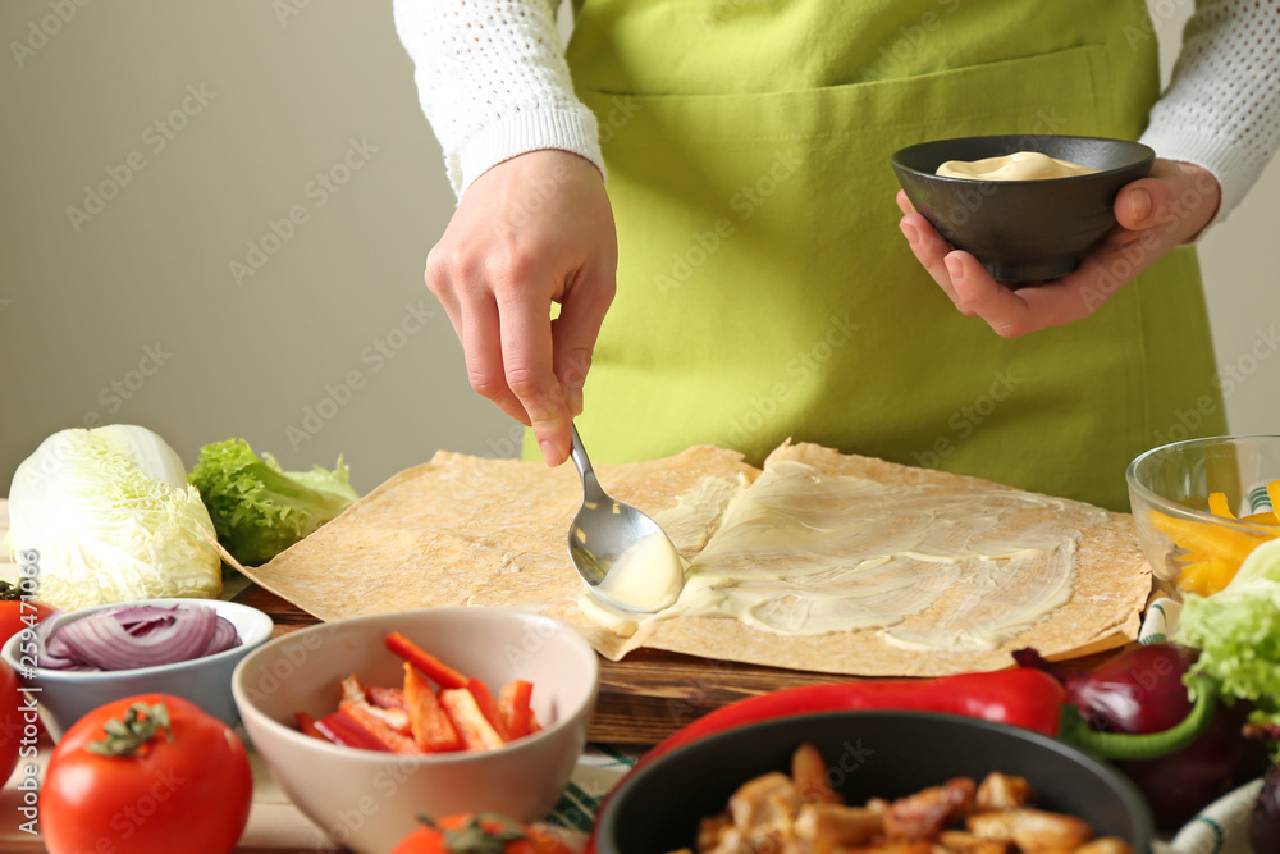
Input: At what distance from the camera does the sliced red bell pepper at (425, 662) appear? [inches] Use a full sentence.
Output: The sliced red bell pepper at (425, 662) has a depth from the camera of 25.7 inches.
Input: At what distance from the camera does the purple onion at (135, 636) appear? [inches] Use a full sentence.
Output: The purple onion at (135, 636) has a depth from the camera of 26.6 inches.
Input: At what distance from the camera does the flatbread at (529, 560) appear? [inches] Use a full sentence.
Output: The flatbread at (529, 560) has a depth from the camera of 34.6 inches.
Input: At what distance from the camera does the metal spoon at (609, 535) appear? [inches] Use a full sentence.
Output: The metal spoon at (609, 535) has a depth from the camera of 33.4 inches.
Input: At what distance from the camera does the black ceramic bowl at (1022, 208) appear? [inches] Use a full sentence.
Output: The black ceramic bowl at (1022, 208) has a depth from the camera of 30.9 inches.
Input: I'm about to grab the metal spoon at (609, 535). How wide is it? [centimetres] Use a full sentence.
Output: Width-wise, the metal spoon at (609, 535) comes in at 4.3 centimetres.
